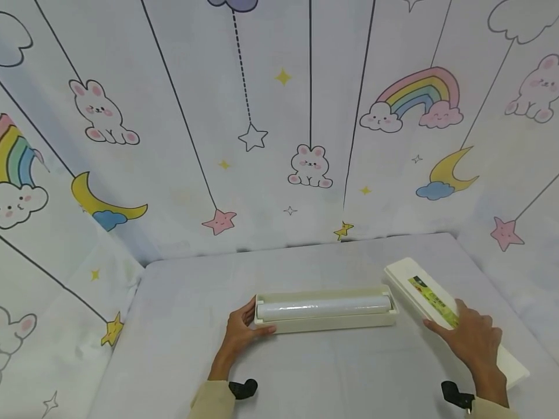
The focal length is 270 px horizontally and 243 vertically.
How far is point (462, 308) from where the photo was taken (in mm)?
586

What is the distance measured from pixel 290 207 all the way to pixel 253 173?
0.165 meters

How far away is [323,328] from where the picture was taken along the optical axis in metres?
0.675

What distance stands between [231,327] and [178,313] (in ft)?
0.605

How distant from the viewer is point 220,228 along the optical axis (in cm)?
80.5

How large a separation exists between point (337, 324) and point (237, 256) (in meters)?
0.380

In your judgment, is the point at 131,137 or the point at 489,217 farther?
the point at 489,217

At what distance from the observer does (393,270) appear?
27.80 inches

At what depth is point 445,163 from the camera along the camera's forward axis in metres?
0.693

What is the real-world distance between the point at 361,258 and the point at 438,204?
30.2 centimetres

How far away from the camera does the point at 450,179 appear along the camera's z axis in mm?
731

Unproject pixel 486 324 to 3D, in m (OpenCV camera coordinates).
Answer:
(0.427, 0.264, 0.535)

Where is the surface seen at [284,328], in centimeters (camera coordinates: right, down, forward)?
(1.2, 32.1, 66.4)

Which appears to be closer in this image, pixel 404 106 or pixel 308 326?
pixel 404 106

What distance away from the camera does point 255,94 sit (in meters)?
0.547

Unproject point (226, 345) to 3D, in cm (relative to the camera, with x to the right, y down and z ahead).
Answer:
(-11.2, 32.2, 59.1)

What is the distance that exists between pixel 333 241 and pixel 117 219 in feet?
2.068

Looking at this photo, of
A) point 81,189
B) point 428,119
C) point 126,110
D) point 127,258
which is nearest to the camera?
point 126,110

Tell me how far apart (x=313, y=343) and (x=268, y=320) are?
125mm

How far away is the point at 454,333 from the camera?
1.748ft

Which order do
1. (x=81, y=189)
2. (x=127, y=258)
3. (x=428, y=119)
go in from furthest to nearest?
(x=127, y=258)
(x=81, y=189)
(x=428, y=119)

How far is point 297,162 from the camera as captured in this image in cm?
66.9
